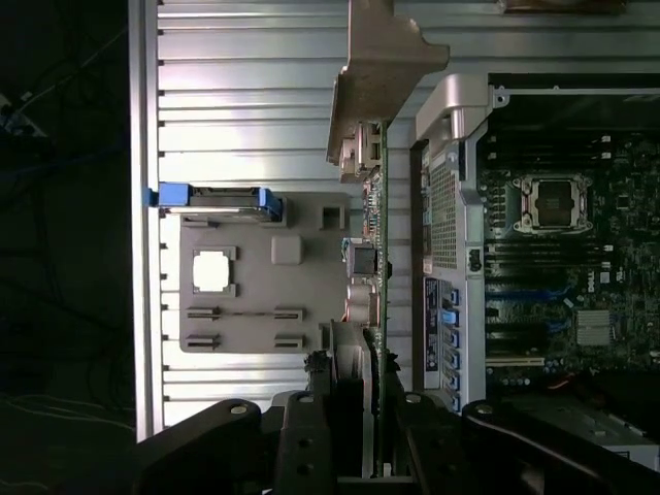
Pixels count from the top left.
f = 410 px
[request] What depth does the camera see the parts tray at pixel (x=258, y=278) at?
[reply] The depth is 52.2 cm.
[request] What depth does the camera see the open case at pixel (x=446, y=217) at?
[reply] The depth is 41.7 cm.
[request] What depth does the camera see the spot at (x=60, y=269) at?
[reply] The depth is 134.2 cm.
[request] What depth does the camera see the spot at (x=553, y=248) at?
[reply] The depth is 51.0 cm.
[request] What depth does the camera see the spot at (x=210, y=106) at?
[reply] The depth is 52.9 cm.
[request] What depth does the camera see the spot at (x=135, y=134) at?
[reply] The depth is 52.5 cm.
